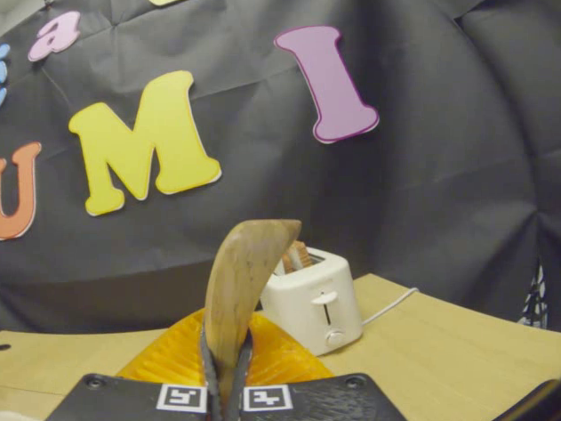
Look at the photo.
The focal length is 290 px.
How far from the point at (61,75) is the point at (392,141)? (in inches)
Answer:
37.0 in.
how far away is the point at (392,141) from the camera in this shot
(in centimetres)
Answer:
57.8 cm.
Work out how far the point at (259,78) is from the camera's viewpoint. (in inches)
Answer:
22.6 in.
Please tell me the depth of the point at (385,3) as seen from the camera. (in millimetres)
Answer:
538 mm.
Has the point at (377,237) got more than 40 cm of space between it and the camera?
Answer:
Yes.
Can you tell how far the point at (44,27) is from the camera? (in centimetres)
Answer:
61.6 cm.
